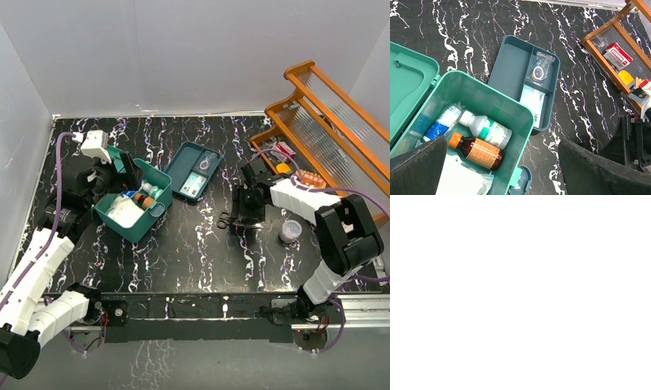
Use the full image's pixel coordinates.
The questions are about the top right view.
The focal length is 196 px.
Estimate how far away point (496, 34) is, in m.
0.498
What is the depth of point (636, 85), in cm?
56.6
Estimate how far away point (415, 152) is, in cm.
10.8
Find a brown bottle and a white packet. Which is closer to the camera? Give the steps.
Brown bottle: pixel (478, 151), depth ≈ 34.4 cm
White packet: pixel (457, 193), depth ≈ 28.9 cm
Comparison: 28.9 < 34.4
Closer to the camera: white packet
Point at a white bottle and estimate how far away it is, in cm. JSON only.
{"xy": [487, 129], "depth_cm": 36.2}
